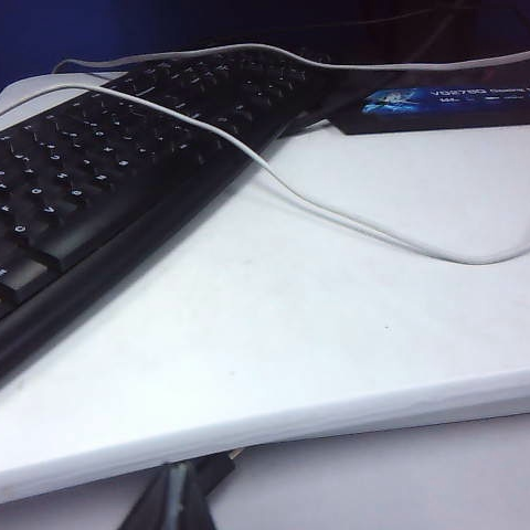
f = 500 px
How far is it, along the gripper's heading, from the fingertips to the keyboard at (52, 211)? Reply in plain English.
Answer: Moving straight along its axis, the tool tip reaches the level of the keyboard at (52, 211) after 15.2 centimeters.
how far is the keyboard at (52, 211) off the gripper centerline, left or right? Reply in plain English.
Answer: In the left-right direction, the keyboard at (52, 211) is displaced from the claw by 7.3 centimeters to the left.
